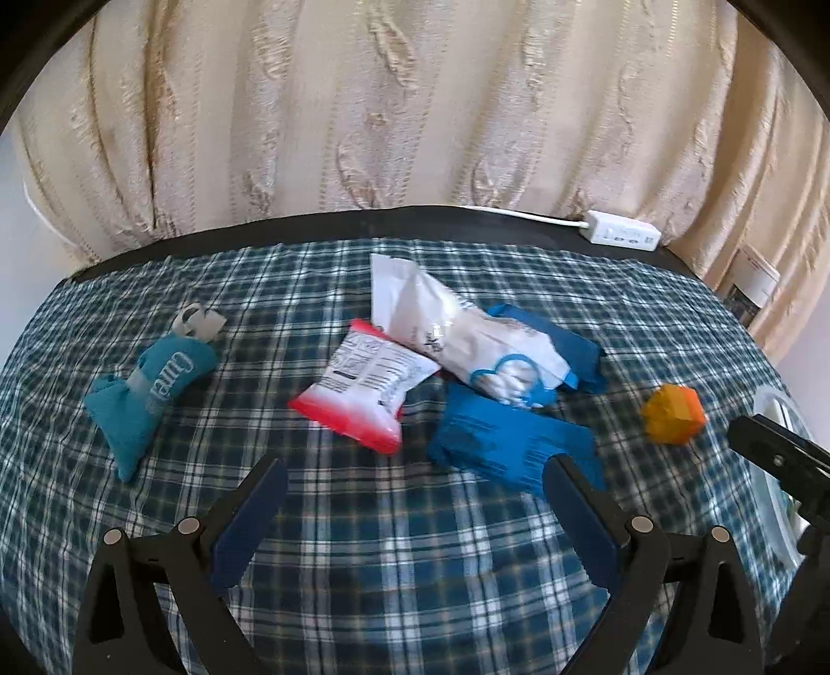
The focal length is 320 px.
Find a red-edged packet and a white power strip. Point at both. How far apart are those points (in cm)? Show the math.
Red-edged packet: pixel (361, 390), depth ≈ 16.2 cm
White power strip: pixel (606, 228), depth ≈ 38.5 cm
Offset in the image plane ≈ 37.8 cm
Depth offset = 38.5 - 16.2 = 22.3 cm
Distance = sqrt(offset in the image plane^2 + depth offset^2) = sqrt(37.8^2 + 22.3^2) = 43.9 cm
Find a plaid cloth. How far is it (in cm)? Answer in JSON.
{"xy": [396, 563], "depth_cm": 12.7}
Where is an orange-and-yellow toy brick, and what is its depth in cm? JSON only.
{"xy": [673, 413], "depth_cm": 16.2}
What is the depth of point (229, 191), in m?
0.300
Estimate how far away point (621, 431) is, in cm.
18.5
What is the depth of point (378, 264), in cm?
18.5
